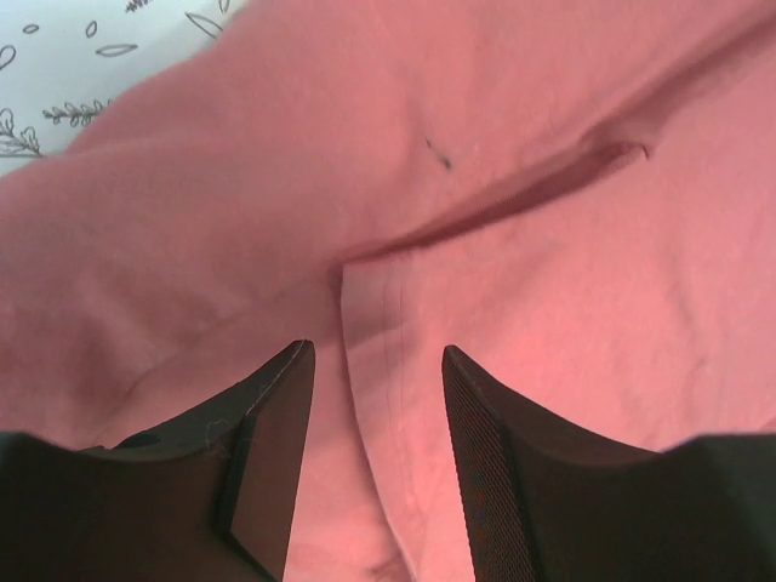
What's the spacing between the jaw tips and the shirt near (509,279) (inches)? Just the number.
2.6

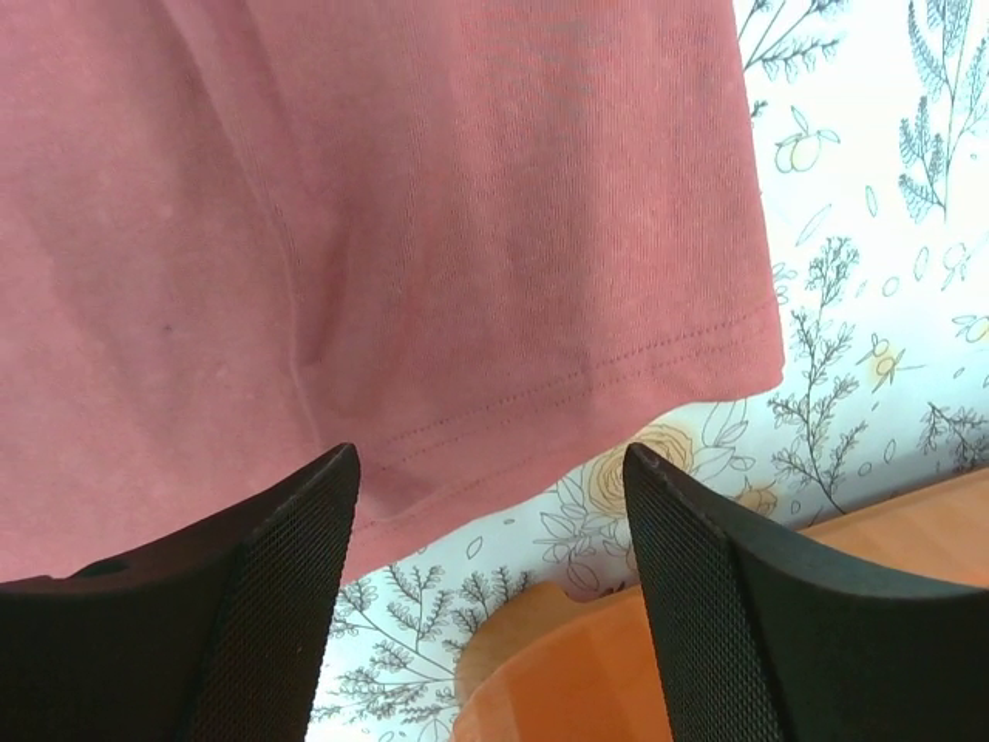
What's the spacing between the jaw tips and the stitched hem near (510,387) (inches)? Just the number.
1.2

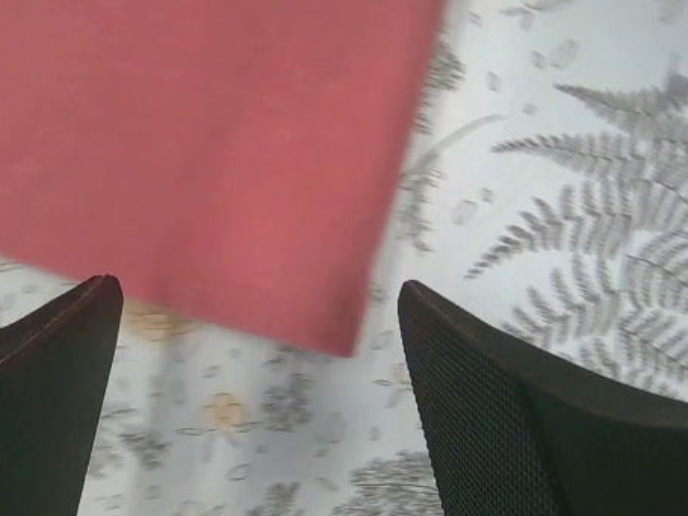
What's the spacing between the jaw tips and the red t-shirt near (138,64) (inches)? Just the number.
3.9

